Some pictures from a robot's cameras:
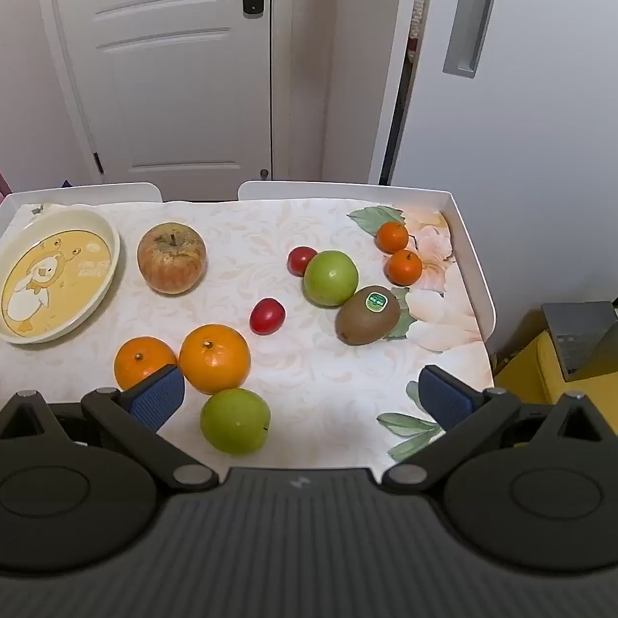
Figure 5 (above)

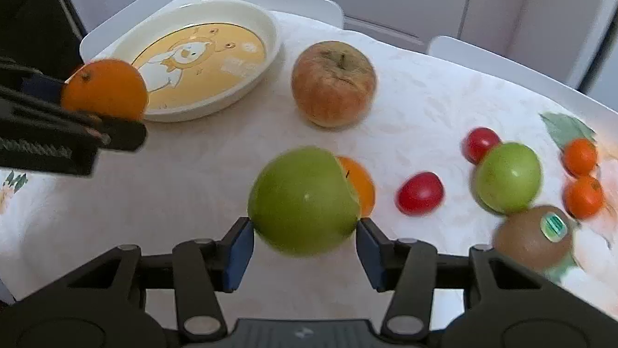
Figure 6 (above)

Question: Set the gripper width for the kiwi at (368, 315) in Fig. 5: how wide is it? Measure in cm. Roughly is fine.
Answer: Something like 7 centimetres.

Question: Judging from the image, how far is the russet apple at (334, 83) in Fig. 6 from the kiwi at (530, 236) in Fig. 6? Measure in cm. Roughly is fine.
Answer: It's about 18 centimetres.

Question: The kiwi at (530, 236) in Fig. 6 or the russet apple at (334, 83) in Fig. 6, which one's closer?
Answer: Should be the kiwi.

